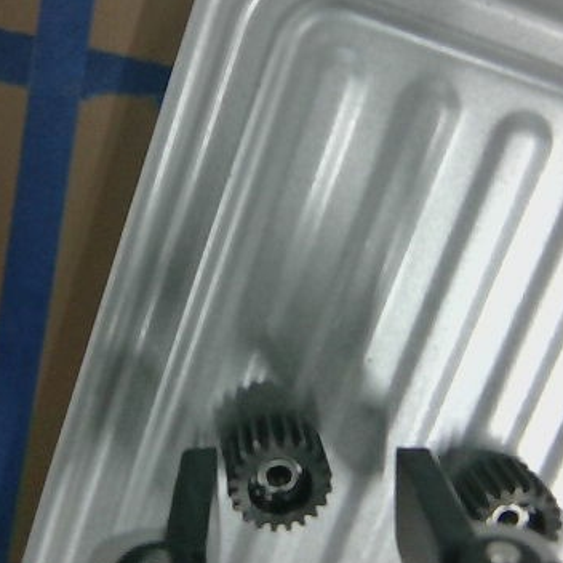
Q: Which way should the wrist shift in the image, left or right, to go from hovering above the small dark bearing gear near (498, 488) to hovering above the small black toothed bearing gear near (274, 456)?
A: Left.
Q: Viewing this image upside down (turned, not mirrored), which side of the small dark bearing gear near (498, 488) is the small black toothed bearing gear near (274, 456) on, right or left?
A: Right.
